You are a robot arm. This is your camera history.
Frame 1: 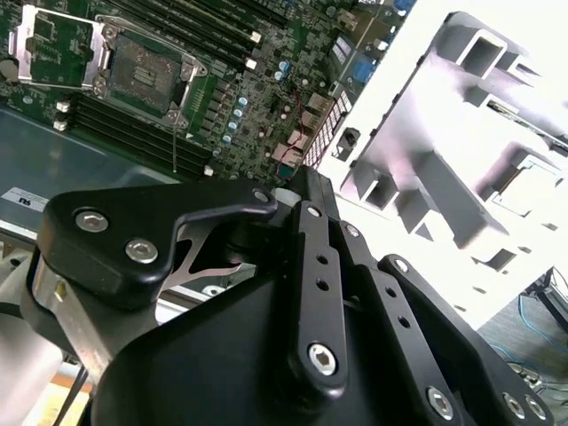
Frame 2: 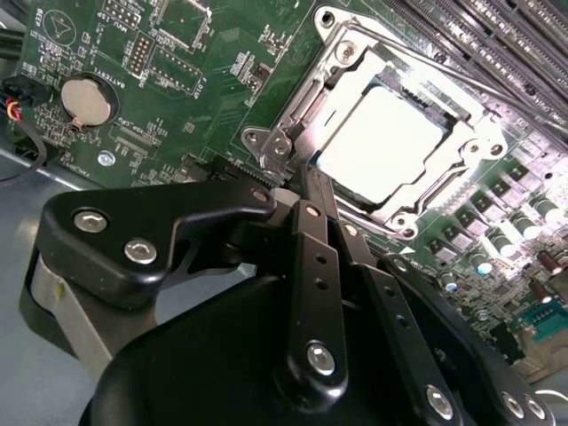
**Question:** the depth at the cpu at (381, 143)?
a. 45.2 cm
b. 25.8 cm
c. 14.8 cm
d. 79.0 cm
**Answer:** c

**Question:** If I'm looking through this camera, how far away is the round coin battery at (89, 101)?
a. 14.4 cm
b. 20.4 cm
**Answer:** a

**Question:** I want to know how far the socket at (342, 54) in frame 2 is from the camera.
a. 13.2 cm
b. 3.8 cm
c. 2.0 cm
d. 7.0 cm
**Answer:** a

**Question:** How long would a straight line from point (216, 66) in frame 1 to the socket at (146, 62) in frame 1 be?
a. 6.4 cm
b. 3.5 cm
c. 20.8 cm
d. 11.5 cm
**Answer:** a

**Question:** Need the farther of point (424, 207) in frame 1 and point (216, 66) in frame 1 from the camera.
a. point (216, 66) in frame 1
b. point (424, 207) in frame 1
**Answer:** b

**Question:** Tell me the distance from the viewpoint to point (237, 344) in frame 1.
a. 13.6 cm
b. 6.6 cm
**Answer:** b

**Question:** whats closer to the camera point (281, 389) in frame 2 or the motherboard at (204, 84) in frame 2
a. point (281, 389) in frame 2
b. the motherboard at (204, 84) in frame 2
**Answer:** a

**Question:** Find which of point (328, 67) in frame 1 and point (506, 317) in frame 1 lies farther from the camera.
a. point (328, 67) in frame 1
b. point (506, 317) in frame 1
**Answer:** b

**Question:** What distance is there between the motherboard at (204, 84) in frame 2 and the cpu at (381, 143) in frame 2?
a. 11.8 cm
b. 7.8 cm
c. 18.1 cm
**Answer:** b

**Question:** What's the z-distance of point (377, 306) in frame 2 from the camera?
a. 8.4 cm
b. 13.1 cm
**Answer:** a

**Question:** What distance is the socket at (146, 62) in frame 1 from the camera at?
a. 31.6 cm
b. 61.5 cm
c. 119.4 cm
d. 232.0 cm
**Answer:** a

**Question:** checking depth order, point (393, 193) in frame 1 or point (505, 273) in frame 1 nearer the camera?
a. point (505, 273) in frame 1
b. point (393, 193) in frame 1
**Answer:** b

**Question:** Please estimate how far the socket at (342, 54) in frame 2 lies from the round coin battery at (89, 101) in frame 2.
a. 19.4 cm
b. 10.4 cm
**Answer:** b

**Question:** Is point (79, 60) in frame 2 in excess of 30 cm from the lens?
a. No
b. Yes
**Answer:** a

